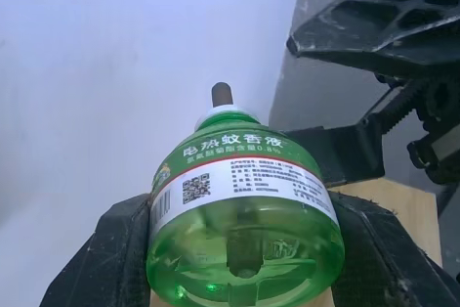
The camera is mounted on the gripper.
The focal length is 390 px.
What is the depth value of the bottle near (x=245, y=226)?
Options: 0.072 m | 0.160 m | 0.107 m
0.072 m
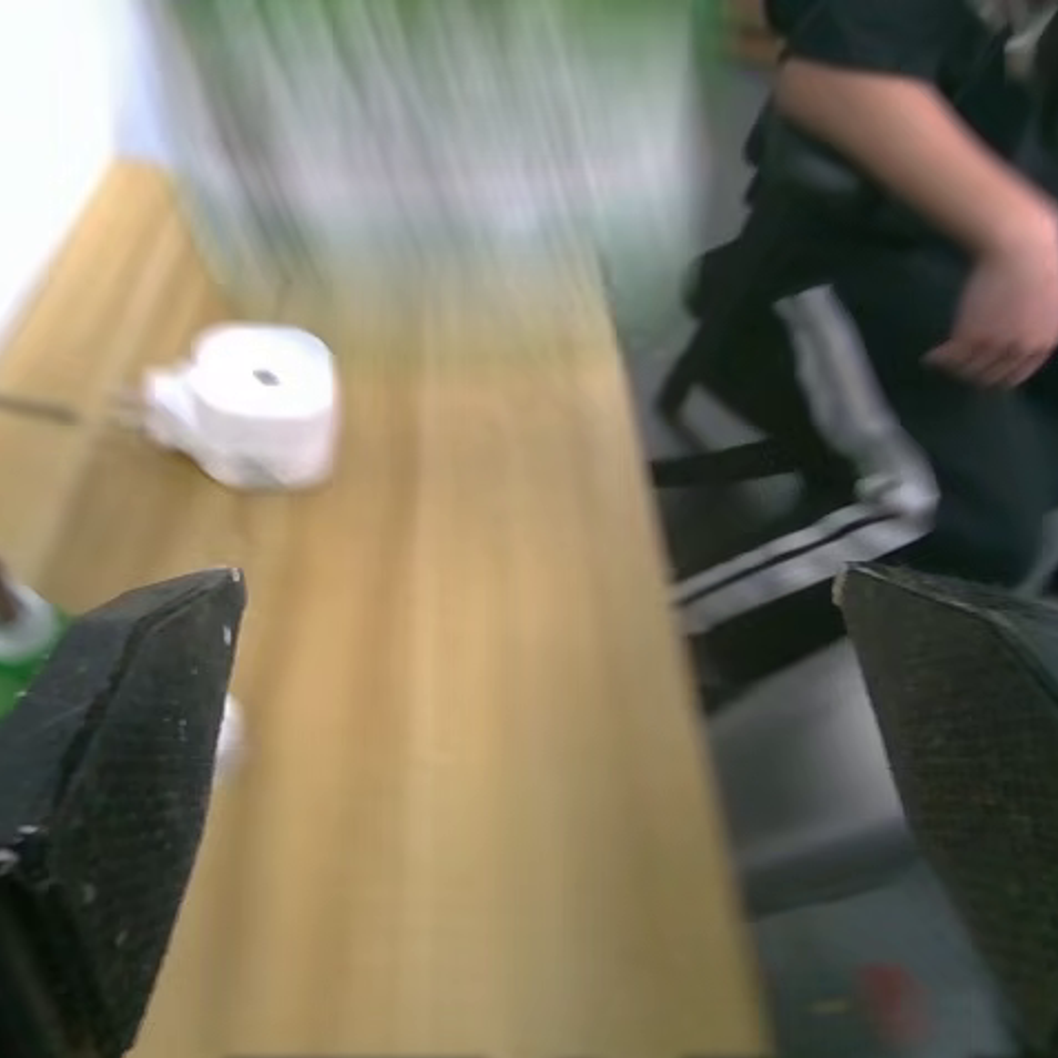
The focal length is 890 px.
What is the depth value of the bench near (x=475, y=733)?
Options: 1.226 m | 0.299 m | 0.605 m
0.299 m
